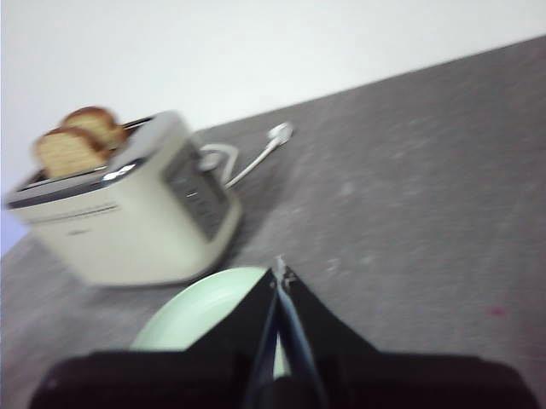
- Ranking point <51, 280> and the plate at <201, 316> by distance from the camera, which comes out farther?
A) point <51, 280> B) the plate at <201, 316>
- A
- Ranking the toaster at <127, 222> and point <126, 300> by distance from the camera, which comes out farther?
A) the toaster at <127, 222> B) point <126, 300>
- B
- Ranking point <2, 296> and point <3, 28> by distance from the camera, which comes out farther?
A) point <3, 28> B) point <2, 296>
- A
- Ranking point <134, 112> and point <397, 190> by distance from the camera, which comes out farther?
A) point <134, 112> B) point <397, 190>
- A
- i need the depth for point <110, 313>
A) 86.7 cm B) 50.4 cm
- B
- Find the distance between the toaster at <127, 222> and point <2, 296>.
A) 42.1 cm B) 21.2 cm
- A
